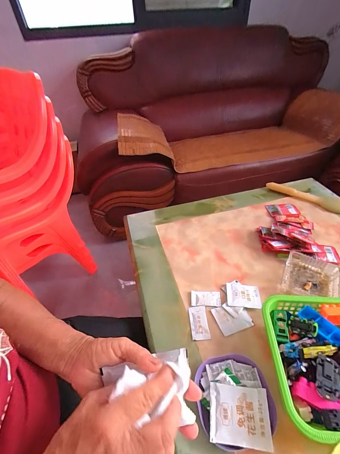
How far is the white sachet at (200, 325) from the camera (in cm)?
50.2
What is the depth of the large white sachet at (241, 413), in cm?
36.9
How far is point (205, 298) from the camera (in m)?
0.542
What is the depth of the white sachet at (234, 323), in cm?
50.6
